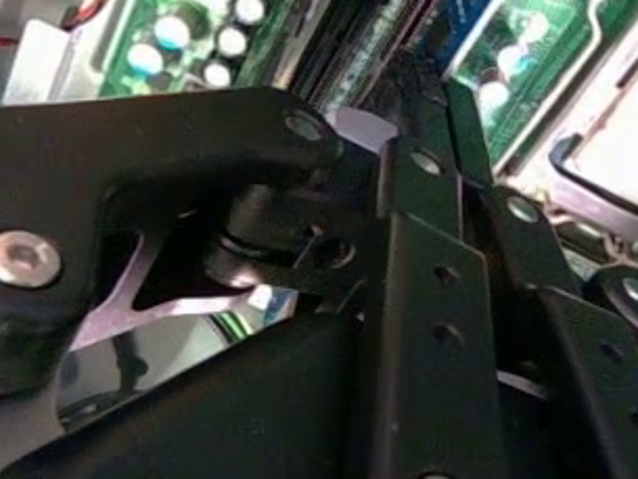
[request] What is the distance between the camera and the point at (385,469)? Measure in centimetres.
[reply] 6.9 centimetres.
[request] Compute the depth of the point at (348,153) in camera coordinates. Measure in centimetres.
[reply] 13.1 centimetres.
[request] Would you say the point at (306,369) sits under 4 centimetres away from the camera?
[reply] No.
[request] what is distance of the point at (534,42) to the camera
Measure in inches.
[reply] 6.9 inches.
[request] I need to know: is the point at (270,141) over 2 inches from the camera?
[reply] Yes.
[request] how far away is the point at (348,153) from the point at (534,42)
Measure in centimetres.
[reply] 6.8 centimetres.
